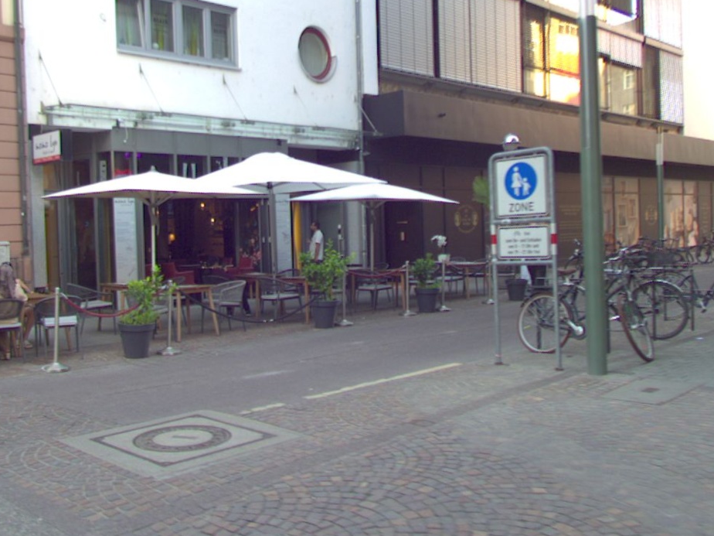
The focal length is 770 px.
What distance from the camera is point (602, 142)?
7.34m

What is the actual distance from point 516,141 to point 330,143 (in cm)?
459

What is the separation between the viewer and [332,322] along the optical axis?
12108 millimetres

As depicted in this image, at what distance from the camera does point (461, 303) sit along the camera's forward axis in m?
15.9

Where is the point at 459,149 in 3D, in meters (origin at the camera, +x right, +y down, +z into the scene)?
(2.80, -3.19, 21.64)

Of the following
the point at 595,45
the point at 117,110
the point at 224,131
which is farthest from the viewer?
the point at 224,131

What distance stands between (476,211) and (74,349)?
1438cm

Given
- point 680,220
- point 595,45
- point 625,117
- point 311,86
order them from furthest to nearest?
point 680,220
point 625,117
point 311,86
point 595,45

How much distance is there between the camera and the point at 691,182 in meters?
34.9

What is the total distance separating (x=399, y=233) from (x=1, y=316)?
43.8ft

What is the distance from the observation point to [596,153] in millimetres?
7343

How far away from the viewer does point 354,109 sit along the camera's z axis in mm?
18572

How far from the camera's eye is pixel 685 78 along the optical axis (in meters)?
33.9

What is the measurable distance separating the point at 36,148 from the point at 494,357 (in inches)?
327

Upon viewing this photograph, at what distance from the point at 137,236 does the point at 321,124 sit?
554 cm

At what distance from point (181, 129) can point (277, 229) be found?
318 centimetres

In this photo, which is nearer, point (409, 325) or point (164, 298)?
point (164, 298)

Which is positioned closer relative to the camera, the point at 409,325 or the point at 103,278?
the point at 409,325

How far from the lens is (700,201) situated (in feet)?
117

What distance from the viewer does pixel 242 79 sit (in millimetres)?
15974

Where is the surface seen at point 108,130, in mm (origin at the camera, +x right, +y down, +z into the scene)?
(-4568, -2453, 13729)

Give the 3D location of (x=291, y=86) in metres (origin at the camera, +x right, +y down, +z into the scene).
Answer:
(-1.48, -3.93, 16.99)

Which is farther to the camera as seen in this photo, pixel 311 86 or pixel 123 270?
pixel 311 86
